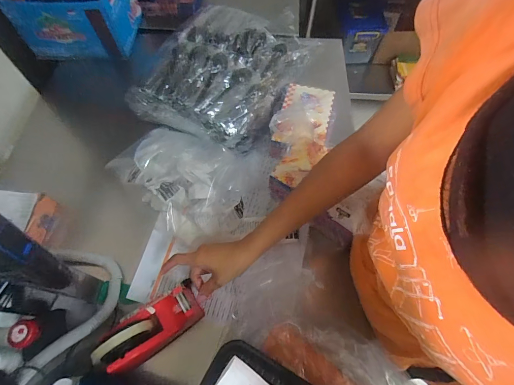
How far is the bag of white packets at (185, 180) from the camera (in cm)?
59.6
